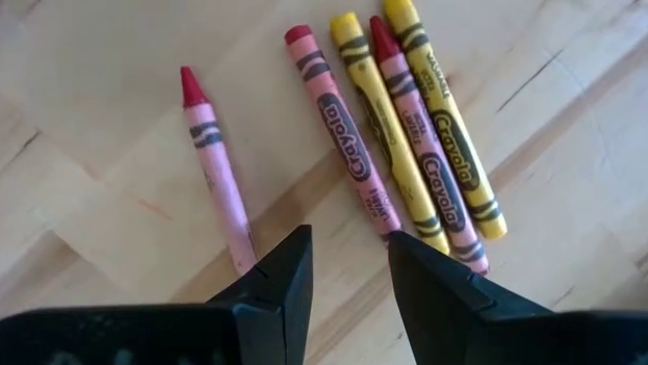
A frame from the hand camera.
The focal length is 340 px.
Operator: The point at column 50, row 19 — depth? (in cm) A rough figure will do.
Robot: 10
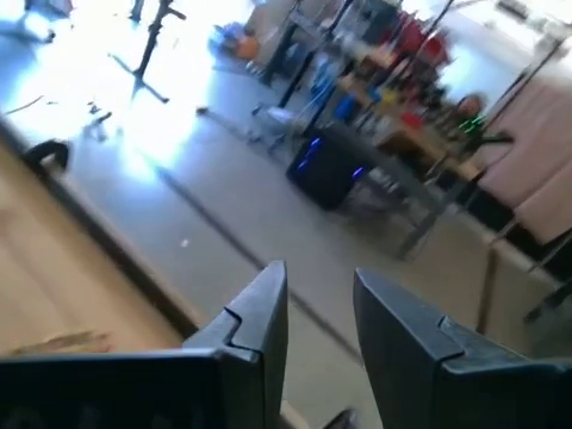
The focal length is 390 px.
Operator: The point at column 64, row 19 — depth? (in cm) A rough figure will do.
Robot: 316
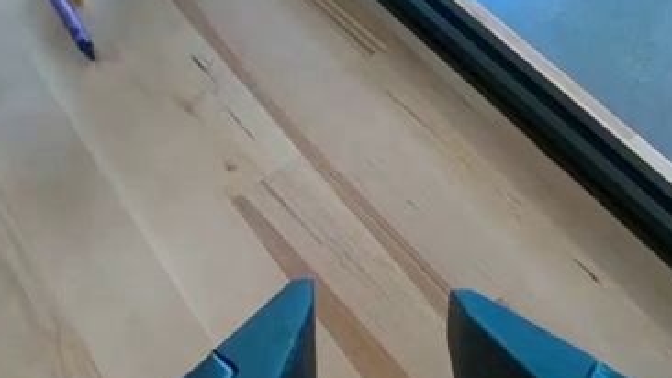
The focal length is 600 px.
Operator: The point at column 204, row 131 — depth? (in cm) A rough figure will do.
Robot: 32
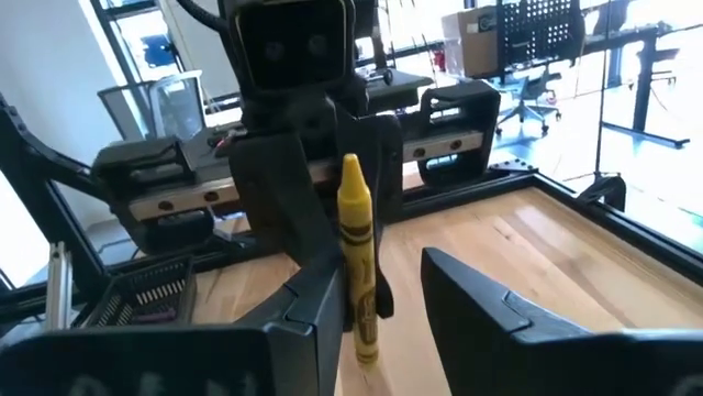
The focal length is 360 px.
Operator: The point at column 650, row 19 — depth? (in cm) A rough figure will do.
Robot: 238
